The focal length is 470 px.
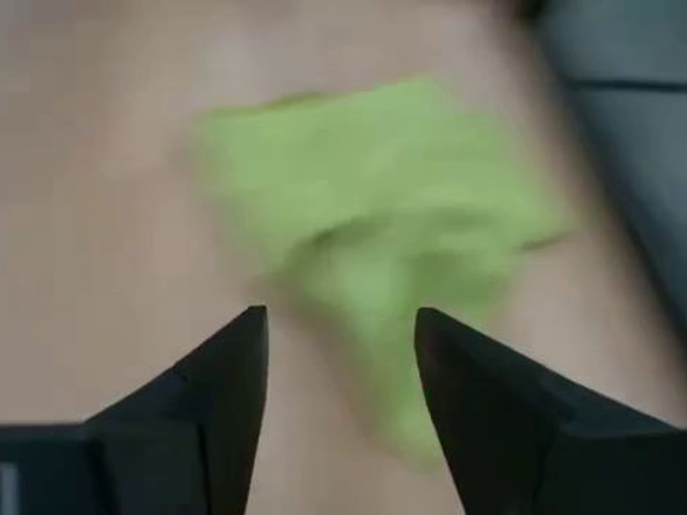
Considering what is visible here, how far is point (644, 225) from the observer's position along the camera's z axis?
1.055ft

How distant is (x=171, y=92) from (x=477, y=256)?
0.229 meters

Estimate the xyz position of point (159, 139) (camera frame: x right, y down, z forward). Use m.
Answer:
(-0.119, -0.076, 0.292)

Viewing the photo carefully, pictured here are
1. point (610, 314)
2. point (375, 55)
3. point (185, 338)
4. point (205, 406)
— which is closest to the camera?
point (205, 406)

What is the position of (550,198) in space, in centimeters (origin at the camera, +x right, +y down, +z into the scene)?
(13.7, -4.0, 32.3)

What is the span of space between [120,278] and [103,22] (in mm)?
215

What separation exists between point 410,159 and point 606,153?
0.151 m

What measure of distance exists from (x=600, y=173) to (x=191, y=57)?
0.307 meters

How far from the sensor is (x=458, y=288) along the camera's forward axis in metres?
0.261

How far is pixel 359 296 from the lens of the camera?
0.250m

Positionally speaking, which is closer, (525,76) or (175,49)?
(175,49)

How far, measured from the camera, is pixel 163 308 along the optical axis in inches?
9.46

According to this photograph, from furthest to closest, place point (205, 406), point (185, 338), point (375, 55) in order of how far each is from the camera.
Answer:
point (375, 55)
point (185, 338)
point (205, 406)

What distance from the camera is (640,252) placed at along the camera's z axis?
319mm

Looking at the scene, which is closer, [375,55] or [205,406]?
[205,406]

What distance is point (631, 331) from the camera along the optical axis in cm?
28.8

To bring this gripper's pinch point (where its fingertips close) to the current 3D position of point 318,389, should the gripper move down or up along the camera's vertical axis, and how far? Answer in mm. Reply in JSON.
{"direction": "down", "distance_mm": 49}

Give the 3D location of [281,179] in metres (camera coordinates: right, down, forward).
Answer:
(-0.038, -0.047, 0.277)

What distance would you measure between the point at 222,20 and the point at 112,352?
0.268 metres

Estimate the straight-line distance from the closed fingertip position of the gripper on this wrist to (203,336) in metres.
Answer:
0.149

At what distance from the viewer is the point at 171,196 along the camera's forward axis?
27.3cm

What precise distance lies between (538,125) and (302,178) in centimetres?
19.6

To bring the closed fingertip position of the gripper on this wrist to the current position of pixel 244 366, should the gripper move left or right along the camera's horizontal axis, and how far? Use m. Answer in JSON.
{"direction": "left", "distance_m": 0.019}

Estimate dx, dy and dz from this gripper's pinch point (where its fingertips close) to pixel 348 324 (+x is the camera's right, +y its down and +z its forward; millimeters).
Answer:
(1, 18, 147)

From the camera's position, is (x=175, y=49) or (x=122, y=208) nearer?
(x=122, y=208)

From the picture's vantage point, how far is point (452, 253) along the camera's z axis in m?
0.262

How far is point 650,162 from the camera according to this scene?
1.121 ft
